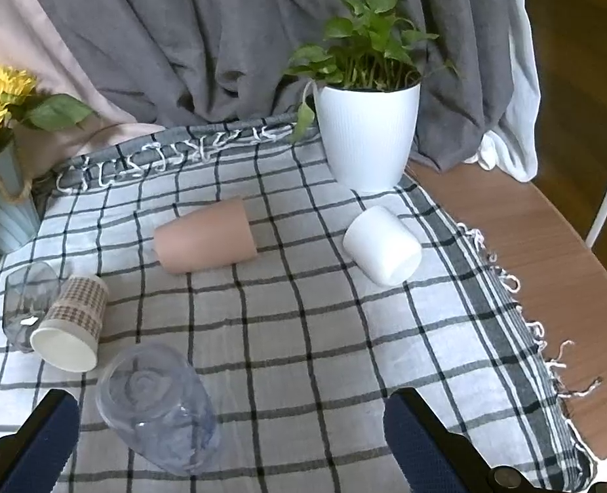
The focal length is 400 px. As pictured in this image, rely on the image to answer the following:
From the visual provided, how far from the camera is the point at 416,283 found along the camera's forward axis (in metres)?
0.433

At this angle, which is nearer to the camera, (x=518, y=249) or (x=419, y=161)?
(x=518, y=249)

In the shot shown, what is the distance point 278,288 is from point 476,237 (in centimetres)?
25.1

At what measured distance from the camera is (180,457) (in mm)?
256

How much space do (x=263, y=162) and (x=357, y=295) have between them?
0.962ft

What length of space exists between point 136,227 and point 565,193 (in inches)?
24.51

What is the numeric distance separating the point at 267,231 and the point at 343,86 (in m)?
0.205

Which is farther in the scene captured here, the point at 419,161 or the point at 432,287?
the point at 419,161

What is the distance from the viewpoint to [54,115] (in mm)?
477

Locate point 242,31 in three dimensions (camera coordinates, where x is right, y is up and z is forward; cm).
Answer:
(-7.0, 29.3, 49.1)

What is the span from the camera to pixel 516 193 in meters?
0.557

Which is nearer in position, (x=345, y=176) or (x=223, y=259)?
(x=223, y=259)

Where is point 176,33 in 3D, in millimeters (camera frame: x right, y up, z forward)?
(-171, 315, 511)

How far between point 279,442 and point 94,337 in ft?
0.679

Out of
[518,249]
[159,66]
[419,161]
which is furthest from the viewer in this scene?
[419,161]

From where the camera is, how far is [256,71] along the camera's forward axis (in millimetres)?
545

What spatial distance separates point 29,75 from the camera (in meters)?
0.454

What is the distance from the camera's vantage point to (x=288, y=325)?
1.317 feet

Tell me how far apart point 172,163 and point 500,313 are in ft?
1.731

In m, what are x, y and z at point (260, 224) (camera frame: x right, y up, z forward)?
(-0.054, 0.028, 0.516)

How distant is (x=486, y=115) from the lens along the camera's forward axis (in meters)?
0.536

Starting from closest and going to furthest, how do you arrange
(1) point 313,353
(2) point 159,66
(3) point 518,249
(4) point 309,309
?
1. (1) point 313,353
2. (4) point 309,309
3. (3) point 518,249
4. (2) point 159,66

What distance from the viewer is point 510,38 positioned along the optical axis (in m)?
0.480
